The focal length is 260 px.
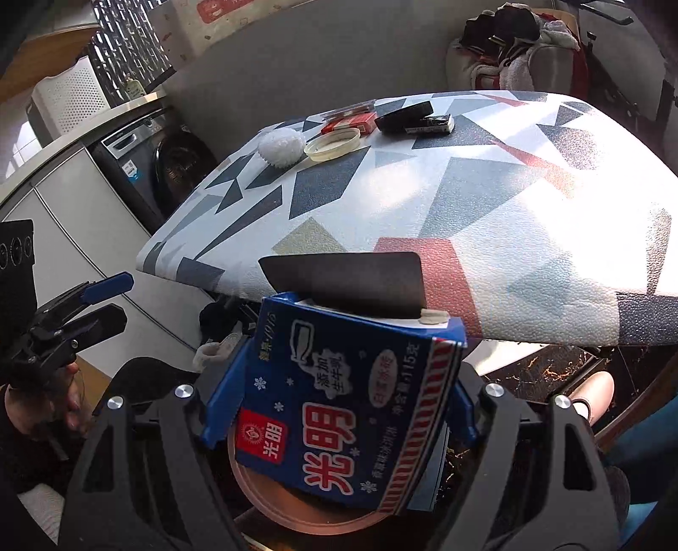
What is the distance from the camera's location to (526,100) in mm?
320

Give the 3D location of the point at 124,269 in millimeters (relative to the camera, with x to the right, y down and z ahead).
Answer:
(-684, -6, 623)

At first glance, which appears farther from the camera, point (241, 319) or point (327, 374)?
point (241, 319)

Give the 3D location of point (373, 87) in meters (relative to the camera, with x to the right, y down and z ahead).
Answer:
(0.163, -0.895, 1.037)

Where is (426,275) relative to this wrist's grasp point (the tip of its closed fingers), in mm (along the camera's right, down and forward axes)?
(54, -34, 31)

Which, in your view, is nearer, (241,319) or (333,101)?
(241,319)

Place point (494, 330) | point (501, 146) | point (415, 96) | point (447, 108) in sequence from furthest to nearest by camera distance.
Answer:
point (415, 96), point (447, 108), point (501, 146), point (494, 330)

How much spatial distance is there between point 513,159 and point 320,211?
213mm

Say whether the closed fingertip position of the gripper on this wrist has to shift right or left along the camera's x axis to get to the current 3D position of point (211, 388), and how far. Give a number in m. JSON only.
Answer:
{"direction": "left", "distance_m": 0.044}

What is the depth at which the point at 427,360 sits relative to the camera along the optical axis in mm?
70

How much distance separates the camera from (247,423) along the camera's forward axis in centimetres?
8.8

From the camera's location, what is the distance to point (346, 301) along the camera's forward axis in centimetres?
10.4

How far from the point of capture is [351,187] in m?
0.267

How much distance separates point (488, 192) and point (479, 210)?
1.10 inches

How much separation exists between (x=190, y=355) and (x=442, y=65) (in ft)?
5.584

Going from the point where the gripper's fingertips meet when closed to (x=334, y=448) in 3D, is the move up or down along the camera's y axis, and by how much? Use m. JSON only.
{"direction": "down", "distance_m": 0.026}

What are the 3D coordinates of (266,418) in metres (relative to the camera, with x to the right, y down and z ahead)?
(-0.028, 0.057, 0.087)

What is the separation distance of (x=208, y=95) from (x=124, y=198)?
69.1 cm

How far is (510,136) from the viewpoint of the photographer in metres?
0.241

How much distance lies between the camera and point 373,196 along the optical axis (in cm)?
24.2

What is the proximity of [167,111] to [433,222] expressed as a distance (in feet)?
4.360

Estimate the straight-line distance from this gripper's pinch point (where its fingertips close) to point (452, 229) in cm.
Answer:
11.5

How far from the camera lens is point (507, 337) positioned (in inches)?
4.81

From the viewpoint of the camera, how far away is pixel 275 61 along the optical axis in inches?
35.32

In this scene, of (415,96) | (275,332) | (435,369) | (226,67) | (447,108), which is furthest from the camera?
(226,67)

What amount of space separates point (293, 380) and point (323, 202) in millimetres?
211

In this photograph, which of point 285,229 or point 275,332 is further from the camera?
point 285,229
